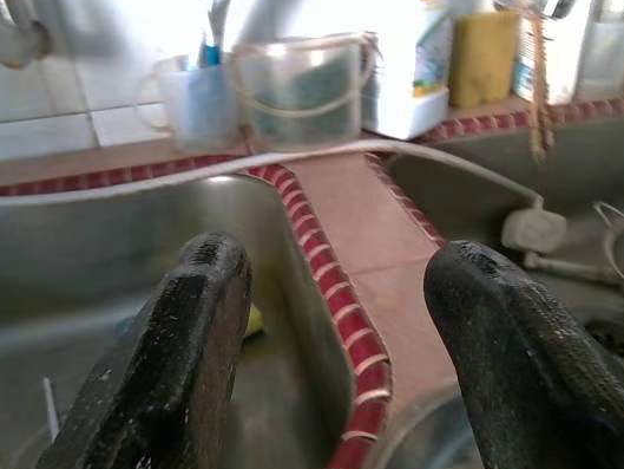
Prompt: Not the pixel distance, the real one: how far is the point at [399, 365] from the point at [7, 65]?
Response: 356 millimeters

Prompt: Of the point at [45, 165] and the point at [7, 65], which one is farther from the camera?
Response: The point at [45, 165]

Prompt: What depth would a depth sensor at the camera report for the point at [352, 423]?
Response: 202 millimeters

